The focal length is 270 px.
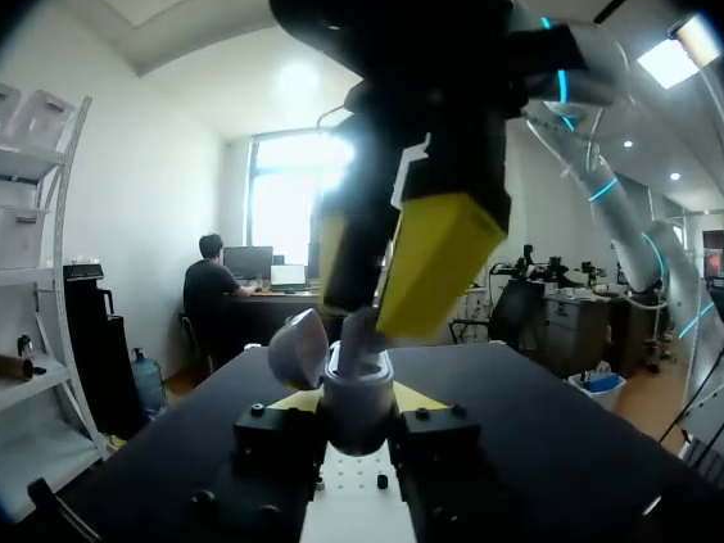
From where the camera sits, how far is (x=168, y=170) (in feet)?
5.912

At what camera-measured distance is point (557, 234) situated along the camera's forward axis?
2.611 meters

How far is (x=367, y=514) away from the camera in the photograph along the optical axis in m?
0.158

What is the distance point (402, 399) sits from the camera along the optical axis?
9.4 centimetres

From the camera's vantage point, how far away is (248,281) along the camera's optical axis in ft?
8.131

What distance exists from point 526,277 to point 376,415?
6.464ft

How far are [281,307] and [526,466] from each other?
7.058ft

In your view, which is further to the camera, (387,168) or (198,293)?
(198,293)

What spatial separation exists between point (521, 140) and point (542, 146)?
30.5cm

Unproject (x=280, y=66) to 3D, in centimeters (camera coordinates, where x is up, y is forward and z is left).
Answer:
(166.6, 164.2, 64.0)

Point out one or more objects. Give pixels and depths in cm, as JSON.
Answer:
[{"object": "small pale grey earbud case", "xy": [356, 398], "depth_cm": 8.5}]

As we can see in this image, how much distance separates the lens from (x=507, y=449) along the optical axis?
22.9 cm

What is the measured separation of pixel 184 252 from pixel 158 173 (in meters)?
0.791

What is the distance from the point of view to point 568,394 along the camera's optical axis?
0.319 m

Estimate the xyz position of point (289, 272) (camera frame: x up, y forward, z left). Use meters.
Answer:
(-0.010, 2.491, 0.683)

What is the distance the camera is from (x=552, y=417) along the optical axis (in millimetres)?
269

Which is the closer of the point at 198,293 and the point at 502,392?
the point at 502,392

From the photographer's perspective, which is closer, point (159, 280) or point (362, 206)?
point (362, 206)
